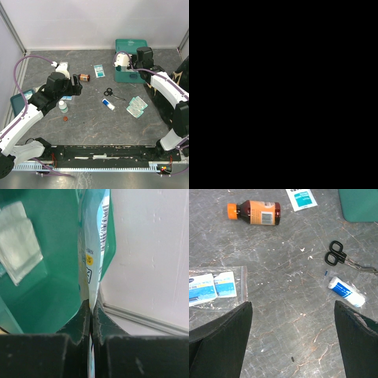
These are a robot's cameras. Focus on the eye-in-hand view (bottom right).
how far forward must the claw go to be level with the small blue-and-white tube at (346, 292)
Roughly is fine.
14 cm

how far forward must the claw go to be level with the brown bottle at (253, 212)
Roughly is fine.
23 cm

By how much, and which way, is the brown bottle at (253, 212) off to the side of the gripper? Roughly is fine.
Left by 7 cm

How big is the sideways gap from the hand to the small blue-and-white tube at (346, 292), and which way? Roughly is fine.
Right by 11 cm

